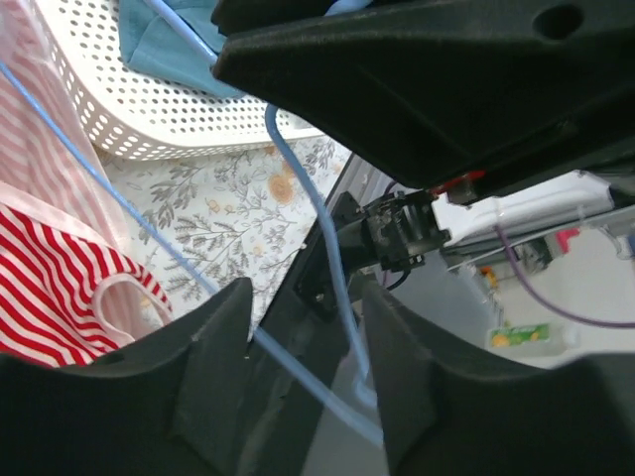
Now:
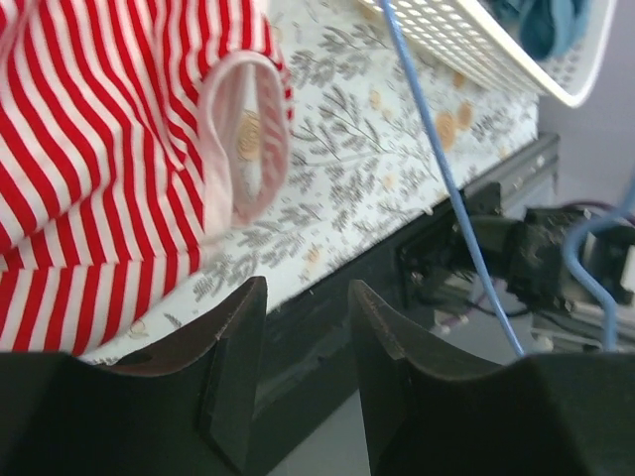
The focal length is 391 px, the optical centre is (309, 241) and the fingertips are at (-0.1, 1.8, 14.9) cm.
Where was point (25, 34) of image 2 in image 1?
out of view
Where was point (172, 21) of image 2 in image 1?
[54, 277]
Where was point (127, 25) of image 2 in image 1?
[27, 291]
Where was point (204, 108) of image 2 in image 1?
[99, 319]
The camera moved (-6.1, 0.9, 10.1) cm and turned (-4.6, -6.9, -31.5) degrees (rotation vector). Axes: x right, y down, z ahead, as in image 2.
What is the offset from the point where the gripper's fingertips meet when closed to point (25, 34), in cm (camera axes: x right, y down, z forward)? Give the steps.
In image 1: out of view, so can't triangulate
Depth: about 13.9 cm
Right of the camera: about -10.3 cm
Down from the camera: about -7.5 cm
Offset = (right, down, depth) - fingertips = (-10.3, -7.5, 13.9) - (-0.1, 1.8, 14.9) = (-10.2, -9.3, -1.0) cm
Would the fingertips close on that exact spot? no
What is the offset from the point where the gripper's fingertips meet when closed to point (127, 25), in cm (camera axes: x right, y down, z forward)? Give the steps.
In image 1: (27, 291)
Lens distortion: small
Corrected for the turn = (27, 291) rotated by (4.6, 6.9, 31.5) degrees = (112, 126)
Disparity in y = 126 - 25 = 101 px
Pixels from centre = 126 - 241 = -115 px
Depth = (focal length * move down - pixels from centre * move ahead) / disparity = (391 * 0.9 - (-115) * 10.1) / 101 = (351.9 - (-1161.5)) / 101 = 1513.4 / 101 = 15.0 cm
Right of the camera: about -7.1 cm
Down from the camera: about -8.4 cm
Offset = (right, down, depth) - fingertips = (-7.1, -8.4, 15.0) - (-0.1, 1.8, 14.9) = (-7.0, -10.2, 0.1) cm
Would the fingertips close on that exact spot? no
